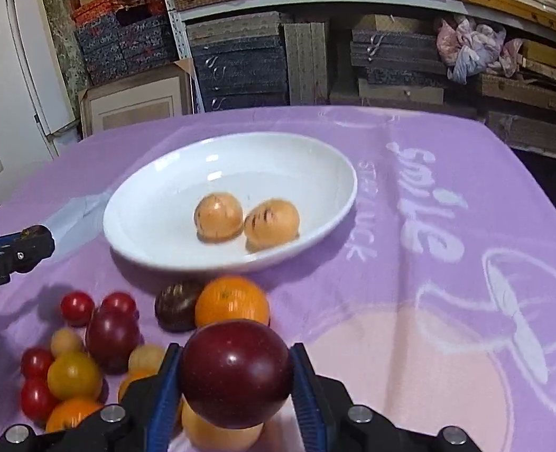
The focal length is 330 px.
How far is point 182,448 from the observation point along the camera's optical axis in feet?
0.481

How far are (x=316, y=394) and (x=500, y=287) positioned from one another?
0.230 metres

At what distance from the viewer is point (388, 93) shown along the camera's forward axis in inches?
45.46

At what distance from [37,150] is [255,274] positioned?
1515 mm

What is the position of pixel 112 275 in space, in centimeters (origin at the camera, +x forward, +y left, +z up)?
(27.1, 15.3, -4.3)

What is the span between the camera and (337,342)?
7.90 inches

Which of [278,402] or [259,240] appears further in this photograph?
[259,240]

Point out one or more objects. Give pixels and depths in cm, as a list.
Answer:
- dark red plum (234, 374): 9.1 cm
- plate (159, 183): 37.5 cm
- purple tablecloth (426, 348): 18.8 cm

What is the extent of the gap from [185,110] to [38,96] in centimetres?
74.7

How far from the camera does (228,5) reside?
1078mm

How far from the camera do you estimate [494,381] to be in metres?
0.161

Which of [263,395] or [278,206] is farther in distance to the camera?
[278,206]

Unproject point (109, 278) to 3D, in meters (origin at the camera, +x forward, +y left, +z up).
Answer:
(0.269, 0.156, -0.046)

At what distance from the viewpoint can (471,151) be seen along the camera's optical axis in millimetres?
432

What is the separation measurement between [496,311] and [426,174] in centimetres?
21.3

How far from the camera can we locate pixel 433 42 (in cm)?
100.6

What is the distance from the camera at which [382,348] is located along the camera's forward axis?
19.4 centimetres

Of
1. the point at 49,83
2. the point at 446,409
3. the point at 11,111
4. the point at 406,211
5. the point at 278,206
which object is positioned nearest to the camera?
the point at 446,409
